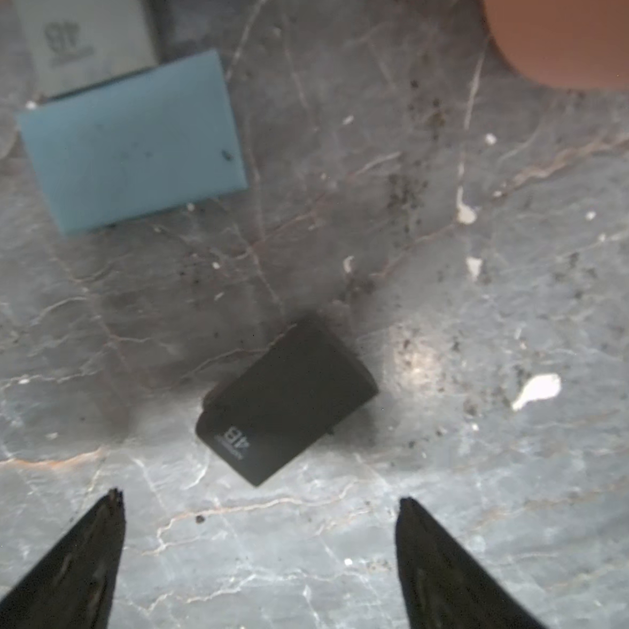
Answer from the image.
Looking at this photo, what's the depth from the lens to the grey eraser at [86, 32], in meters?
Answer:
0.072 meters
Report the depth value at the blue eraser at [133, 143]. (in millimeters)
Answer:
78 millimeters
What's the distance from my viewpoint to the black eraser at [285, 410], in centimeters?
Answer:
9.7 centimeters
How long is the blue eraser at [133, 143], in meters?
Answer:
0.047 meters
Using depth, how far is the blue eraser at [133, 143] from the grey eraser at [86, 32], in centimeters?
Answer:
2.1 centimeters
